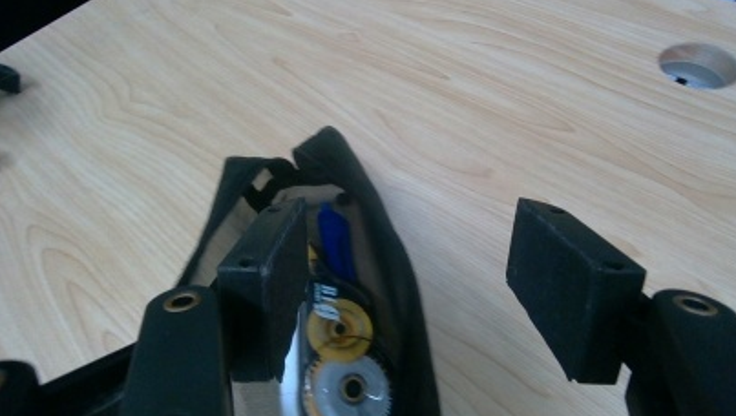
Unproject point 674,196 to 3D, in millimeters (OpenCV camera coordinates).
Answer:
(179, -7, 229)

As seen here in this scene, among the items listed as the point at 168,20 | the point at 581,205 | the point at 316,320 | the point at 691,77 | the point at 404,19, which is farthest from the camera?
the point at 168,20

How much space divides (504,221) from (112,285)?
0.800ft

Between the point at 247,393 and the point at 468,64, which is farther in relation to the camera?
the point at 468,64

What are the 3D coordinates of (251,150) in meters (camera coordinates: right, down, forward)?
(-0.085, -0.042, 0.290)

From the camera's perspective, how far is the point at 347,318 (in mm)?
191

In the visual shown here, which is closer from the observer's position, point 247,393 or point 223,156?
point 247,393

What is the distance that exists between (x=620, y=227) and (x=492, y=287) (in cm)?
8.3

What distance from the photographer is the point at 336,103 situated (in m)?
0.306

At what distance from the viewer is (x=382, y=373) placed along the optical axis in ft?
0.581

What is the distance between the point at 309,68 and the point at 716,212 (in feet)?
0.966

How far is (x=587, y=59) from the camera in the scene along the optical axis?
298mm

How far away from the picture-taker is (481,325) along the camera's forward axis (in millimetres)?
204

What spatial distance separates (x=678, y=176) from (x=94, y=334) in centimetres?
35.9

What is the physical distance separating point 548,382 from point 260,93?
28.2cm

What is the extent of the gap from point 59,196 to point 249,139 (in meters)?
0.146

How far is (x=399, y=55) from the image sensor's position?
1.074 ft

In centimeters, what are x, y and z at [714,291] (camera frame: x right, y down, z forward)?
(17.6, 4.2, 19.8)

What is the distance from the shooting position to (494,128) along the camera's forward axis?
27.3cm

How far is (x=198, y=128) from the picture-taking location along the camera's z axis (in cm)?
31.0

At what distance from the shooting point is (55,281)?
0.251 metres

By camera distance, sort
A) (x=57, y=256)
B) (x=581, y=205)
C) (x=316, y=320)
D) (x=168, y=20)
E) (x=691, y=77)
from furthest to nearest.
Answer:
(x=168, y=20), (x=691, y=77), (x=57, y=256), (x=581, y=205), (x=316, y=320)
